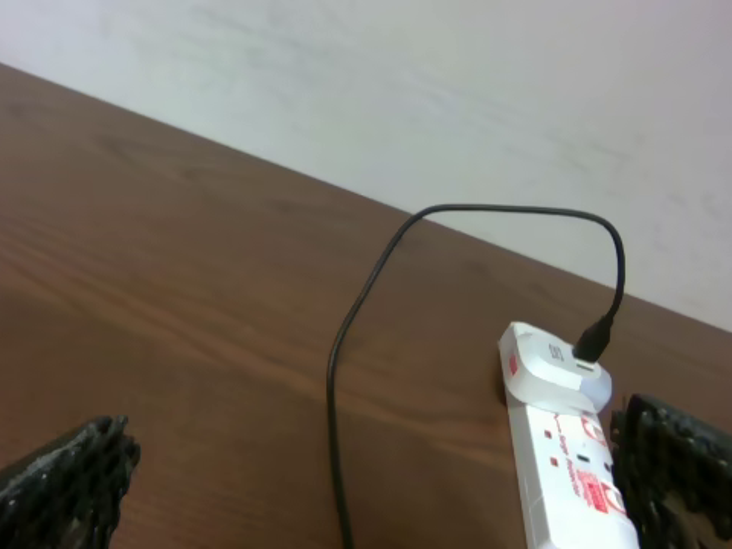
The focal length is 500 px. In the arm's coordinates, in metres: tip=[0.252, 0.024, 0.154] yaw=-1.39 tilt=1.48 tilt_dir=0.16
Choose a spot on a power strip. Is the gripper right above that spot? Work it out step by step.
Power strip: at (555, 386)
Where the gripper would land: below the image
Error right in the image ≈ 0.171 m
Error up in the image ≈ 0.185 m
Image right, in the arm's axes = (cos(yaw), sin(yaw)) = (cos(-1.39), sin(-1.39)) = (0.180, -0.984)
Image up, in the arm's axes = (-sin(yaw), cos(yaw)) = (0.984, 0.180)
Move = error right × image right + error up × image up = 0.171 × (0.180, -0.984) + 0.185 × (0.984, 0.180) = (0.213, -0.135) m
Goal = tip + move = (0.252, 0.024) + (0.213, -0.135) = (0.465, -0.111) m
Distance to move = √(0.213² + (-0.135)²) = 0.252 m
Lined up (within 0.02 m)? 0.252 ≥ 0.02, so no
